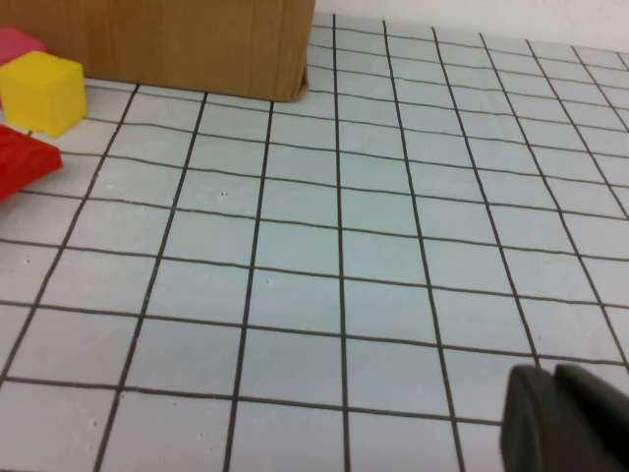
pixel [277, 84]/pixel [583, 50] farther from lens: Pixel [583, 50]
range pixel [429, 446] to pixel [552, 58]: 435 millimetres
pixel [429, 446] depth estimate: 252 millimetres
depth reading for pixel [450, 325]: 302 millimetres
